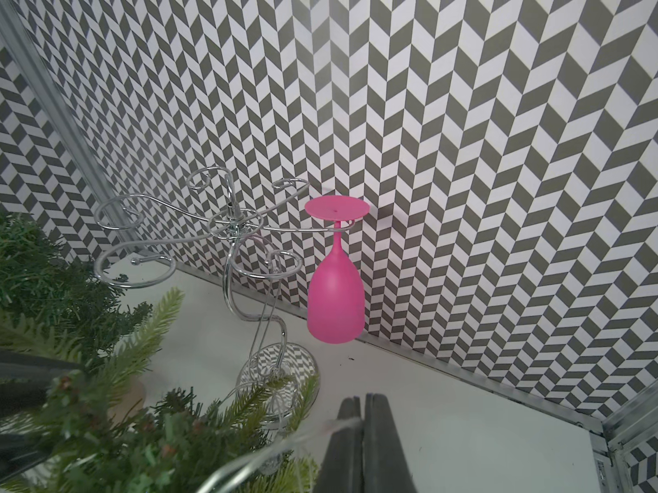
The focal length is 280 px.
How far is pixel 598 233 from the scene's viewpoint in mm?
325

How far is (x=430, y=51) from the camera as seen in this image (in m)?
0.304

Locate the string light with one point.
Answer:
(273,452)

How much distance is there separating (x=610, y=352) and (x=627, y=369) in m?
0.038

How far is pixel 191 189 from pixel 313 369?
1.444 ft

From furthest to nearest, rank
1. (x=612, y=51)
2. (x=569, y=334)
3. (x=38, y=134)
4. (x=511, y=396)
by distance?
(x=38, y=134), (x=511, y=396), (x=569, y=334), (x=612, y=51)

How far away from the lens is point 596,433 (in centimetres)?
45.2

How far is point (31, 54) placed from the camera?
1.858 feet

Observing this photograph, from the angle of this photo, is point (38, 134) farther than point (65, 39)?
Yes

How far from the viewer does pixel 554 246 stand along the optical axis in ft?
1.160

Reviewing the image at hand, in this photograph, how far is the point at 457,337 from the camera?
0.502m

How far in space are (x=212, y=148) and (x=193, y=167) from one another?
3.20 inches

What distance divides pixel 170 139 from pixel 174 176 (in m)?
0.081

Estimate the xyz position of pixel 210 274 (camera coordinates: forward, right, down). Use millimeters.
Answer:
(730, -311, 68)

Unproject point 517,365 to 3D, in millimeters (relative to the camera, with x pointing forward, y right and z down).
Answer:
(480, 333, 195)

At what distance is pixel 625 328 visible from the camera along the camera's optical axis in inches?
14.61

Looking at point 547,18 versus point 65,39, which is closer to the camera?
point 547,18

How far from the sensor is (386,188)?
16.11 inches
